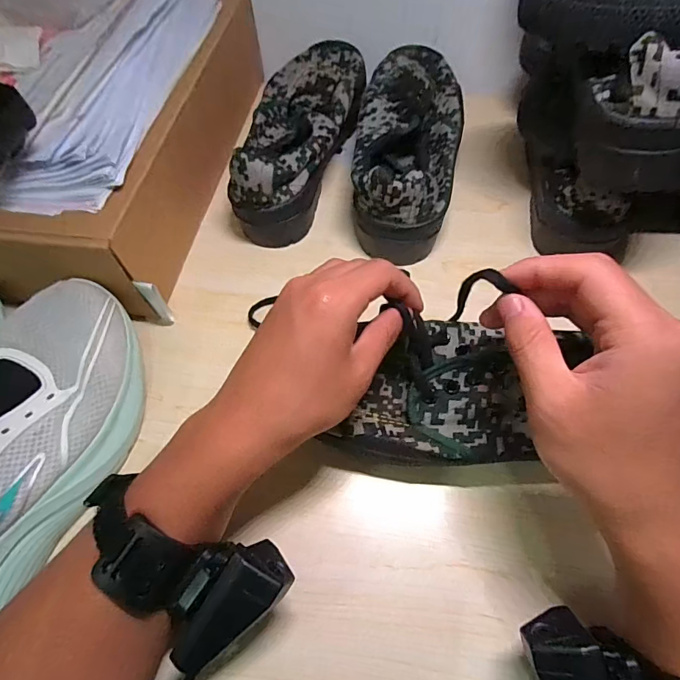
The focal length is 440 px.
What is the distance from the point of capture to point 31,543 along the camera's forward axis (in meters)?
0.255

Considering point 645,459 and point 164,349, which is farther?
point 164,349

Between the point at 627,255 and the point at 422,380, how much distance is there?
0.819 feet

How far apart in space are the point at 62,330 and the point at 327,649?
27.2cm

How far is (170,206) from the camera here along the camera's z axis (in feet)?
1.251

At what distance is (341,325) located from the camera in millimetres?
222

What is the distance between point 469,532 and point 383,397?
104mm

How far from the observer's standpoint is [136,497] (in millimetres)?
209

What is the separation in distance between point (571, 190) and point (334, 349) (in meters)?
0.249

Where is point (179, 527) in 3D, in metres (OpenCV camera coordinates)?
(-0.078, 0.092, 0.205)

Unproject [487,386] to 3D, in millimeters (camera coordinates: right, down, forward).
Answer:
(90, 30, 262)

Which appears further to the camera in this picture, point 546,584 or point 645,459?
point 546,584

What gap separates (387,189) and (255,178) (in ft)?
0.346

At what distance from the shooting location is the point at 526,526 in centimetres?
27.2

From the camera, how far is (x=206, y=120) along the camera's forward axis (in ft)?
1.420

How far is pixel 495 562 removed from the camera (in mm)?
260

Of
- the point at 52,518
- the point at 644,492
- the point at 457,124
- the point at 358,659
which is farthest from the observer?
the point at 457,124

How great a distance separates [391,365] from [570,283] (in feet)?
0.444

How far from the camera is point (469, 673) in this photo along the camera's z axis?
229 millimetres

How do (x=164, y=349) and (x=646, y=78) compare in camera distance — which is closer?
(x=646, y=78)

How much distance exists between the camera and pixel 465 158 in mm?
470

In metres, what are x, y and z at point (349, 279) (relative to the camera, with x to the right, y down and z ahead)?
(0.005, -0.030, 0.229)

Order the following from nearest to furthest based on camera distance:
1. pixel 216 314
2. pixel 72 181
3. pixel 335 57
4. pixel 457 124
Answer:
pixel 72 181
pixel 216 314
pixel 457 124
pixel 335 57
